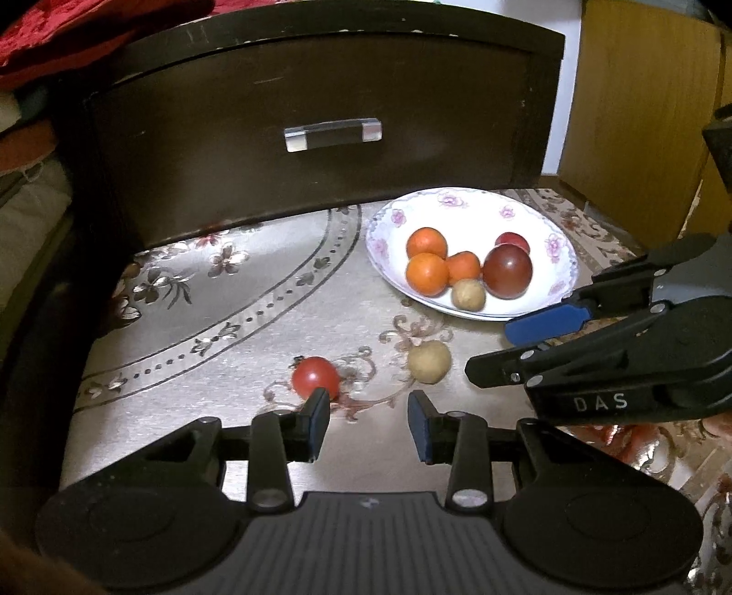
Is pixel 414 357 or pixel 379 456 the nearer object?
pixel 379 456

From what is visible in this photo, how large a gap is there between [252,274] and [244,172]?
104 mm

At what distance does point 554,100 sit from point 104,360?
53.6cm

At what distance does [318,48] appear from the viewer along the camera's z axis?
225 mm

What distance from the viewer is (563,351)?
11.7 centimetres

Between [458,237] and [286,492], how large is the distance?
28.9 cm

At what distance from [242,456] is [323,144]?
0.275m

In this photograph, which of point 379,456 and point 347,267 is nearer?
point 379,456

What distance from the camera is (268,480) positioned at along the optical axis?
0.066 metres

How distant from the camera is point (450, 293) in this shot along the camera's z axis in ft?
0.785

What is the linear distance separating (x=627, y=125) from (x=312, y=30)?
2.502 ft

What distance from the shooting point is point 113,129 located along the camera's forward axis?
214 mm

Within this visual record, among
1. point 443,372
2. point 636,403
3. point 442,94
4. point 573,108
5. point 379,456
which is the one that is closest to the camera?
point 636,403

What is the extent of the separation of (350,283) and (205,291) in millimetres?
130

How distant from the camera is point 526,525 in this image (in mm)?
47

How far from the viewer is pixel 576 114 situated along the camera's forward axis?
2.210ft

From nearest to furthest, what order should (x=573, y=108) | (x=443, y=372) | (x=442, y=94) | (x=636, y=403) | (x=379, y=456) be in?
(x=636, y=403) → (x=379, y=456) → (x=443, y=372) → (x=442, y=94) → (x=573, y=108)

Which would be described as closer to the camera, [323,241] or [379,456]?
[379,456]

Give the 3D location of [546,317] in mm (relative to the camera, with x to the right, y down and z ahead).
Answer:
(99, 0, 172)

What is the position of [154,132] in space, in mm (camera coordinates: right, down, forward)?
(-197, -171, 234)

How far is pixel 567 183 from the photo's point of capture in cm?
80.3

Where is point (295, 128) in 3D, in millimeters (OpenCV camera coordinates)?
(-66, -173, 273)

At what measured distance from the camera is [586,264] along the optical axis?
0.290 m
